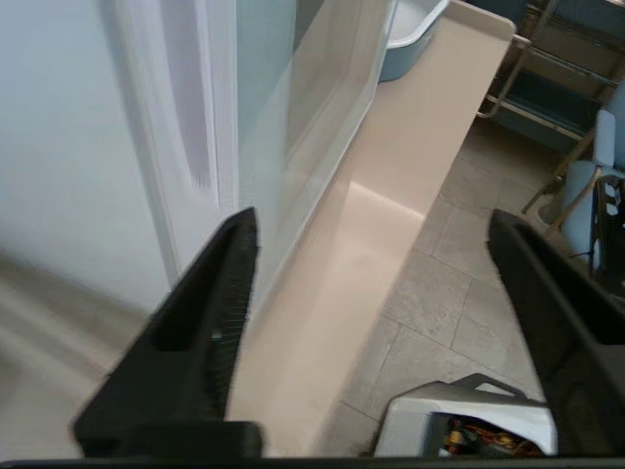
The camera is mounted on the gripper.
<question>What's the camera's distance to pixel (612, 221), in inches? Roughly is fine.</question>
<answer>25 in, roughly.</answer>
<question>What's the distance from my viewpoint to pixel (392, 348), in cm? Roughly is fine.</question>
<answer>It's 135 cm away.</answer>
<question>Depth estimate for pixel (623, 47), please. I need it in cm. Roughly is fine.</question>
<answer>The depth is 161 cm.</answer>
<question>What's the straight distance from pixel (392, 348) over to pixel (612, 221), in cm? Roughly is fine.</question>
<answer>Roughly 84 cm.</answer>
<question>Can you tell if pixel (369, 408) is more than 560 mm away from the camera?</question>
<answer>yes</answer>
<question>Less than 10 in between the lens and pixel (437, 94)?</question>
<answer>no</answer>
